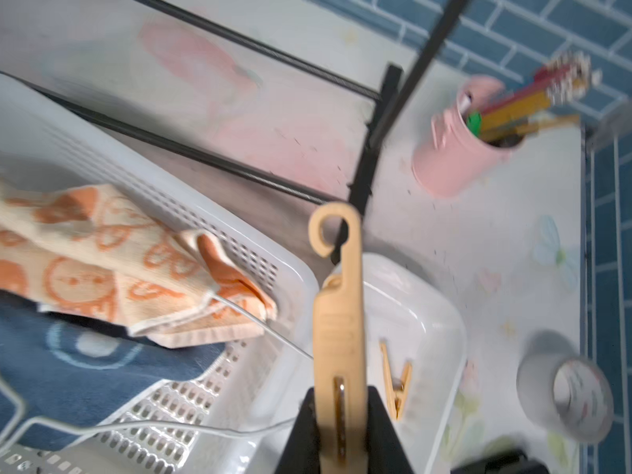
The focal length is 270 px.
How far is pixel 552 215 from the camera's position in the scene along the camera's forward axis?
1.354 ft

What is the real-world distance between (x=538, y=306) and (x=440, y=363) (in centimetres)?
20.4

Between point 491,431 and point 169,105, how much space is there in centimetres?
57.3

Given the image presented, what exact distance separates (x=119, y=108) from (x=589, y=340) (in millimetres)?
764

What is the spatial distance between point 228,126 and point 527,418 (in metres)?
0.535

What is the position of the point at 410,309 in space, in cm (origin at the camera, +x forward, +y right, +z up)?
(32.2, 11.9, -8.5)

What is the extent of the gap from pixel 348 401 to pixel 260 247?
0.176 meters

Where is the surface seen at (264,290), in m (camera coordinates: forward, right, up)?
(0.292, -0.054, -0.055)

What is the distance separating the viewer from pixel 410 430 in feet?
0.906

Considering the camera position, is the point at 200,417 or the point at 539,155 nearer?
the point at 200,417

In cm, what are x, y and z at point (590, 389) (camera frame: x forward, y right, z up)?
(30.3, 34.9, -18.0)

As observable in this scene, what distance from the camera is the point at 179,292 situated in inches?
9.34

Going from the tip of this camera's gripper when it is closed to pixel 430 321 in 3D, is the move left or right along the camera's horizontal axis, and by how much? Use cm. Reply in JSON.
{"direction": "right", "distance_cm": 13.3}

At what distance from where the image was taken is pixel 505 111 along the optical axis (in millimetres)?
269

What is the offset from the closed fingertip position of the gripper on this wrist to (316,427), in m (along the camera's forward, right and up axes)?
(-0.023, -0.008, 0.006)

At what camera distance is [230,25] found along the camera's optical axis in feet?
1.425

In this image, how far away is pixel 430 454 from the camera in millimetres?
237

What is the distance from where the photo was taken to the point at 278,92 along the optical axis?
0.408 metres

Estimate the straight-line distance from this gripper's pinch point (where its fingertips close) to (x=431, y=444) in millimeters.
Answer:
224

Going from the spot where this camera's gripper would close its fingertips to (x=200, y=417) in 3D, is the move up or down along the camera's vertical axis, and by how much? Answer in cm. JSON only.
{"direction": "down", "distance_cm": 12.1}

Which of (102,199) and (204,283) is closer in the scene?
(204,283)

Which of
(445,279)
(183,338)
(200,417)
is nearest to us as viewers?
(183,338)

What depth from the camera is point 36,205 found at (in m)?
0.233

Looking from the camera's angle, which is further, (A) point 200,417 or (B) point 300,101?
(B) point 300,101

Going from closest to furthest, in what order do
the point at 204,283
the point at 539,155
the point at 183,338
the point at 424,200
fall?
the point at 204,283
the point at 183,338
the point at 424,200
the point at 539,155

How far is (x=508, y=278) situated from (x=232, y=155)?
42.6 cm

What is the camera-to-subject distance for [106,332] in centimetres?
24.8
